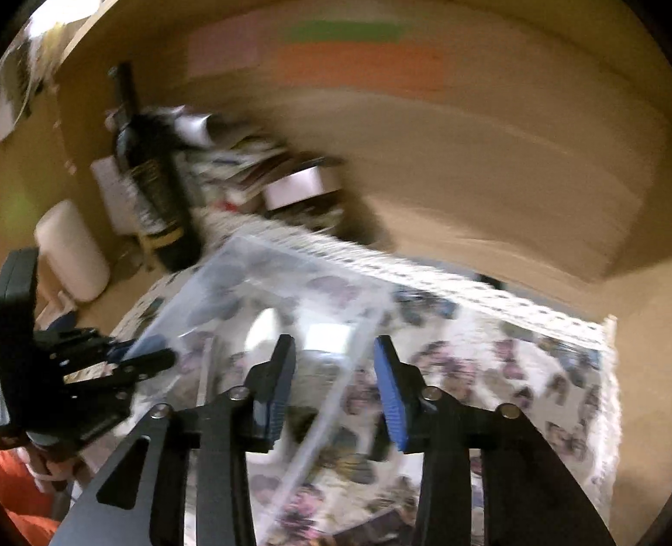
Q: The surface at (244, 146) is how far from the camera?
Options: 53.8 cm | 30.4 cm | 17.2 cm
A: 30.4 cm
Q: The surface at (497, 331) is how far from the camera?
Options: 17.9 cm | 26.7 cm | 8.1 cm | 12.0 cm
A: 26.7 cm
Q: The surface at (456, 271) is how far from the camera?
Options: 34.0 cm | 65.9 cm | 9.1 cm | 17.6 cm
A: 34.0 cm
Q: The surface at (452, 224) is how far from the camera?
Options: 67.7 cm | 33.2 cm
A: 33.2 cm
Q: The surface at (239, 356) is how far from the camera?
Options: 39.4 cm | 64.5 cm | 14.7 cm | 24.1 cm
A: 24.1 cm
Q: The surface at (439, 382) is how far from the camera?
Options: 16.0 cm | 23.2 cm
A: 23.2 cm
